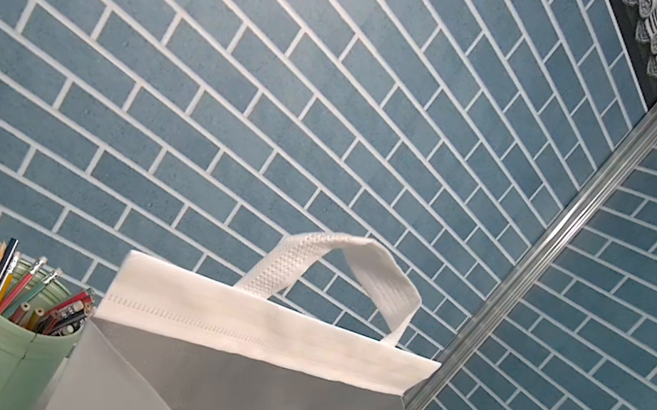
camera range to the spot at (320, 79) - 0.656 m.
camera range to the spot at (205, 341) - 0.191 m.
camera range to the spot at (551, 178) - 0.962 m.
camera range to the spot at (146, 149) - 0.572 m.
